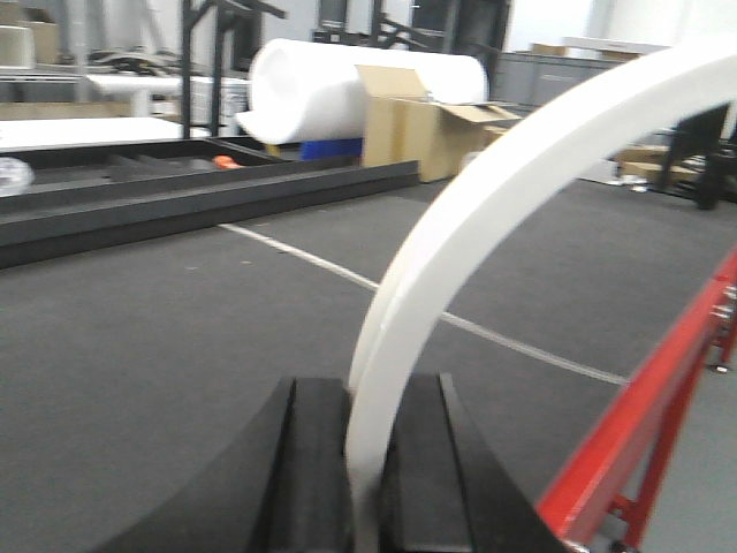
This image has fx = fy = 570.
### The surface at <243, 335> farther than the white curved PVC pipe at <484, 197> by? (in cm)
72.0 centimeters

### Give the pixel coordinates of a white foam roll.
<346, 86>

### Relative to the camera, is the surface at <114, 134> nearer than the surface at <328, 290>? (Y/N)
N

